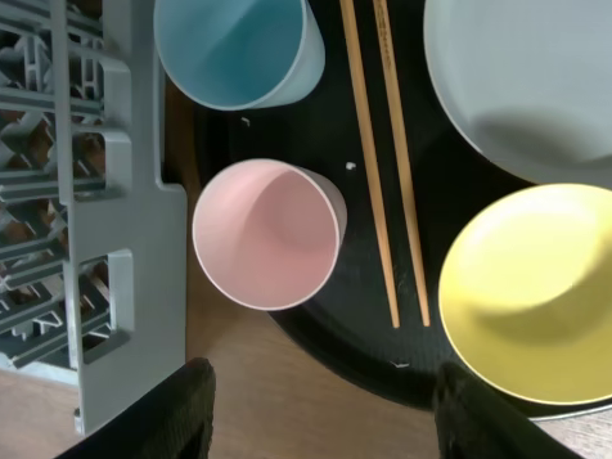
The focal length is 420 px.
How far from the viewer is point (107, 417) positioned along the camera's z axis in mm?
265

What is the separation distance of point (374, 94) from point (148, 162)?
0.150 metres

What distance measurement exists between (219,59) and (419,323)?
0.207 m

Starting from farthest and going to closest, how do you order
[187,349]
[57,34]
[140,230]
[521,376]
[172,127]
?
[187,349], [172,127], [140,230], [521,376], [57,34]

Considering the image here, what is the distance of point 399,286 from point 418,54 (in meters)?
0.148

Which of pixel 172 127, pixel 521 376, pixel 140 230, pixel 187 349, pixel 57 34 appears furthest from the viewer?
pixel 187 349

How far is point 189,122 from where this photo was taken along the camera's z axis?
298 mm

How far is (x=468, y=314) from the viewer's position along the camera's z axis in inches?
9.82

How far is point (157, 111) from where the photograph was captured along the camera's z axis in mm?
268

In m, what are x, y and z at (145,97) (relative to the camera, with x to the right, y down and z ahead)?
(-0.097, -0.081, 0.258)

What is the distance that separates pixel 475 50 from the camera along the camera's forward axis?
24.0 centimetres

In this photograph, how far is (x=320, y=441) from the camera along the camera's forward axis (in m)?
0.326

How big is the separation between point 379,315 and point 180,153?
7.23 inches

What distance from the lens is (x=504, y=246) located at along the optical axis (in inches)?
9.93

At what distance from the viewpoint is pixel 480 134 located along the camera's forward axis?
0.245 meters

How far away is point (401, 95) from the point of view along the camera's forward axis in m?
0.257

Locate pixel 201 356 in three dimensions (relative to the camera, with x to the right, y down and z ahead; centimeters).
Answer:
(-8.4, 10.3, 34.1)

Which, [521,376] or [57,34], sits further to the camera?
[521,376]

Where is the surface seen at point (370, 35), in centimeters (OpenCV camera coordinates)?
(4.0, -12.0, 25.5)

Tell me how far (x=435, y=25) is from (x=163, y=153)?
202mm

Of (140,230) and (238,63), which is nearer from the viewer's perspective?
(238,63)

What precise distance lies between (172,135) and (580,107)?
0.263 meters

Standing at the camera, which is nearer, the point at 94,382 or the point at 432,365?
the point at 94,382
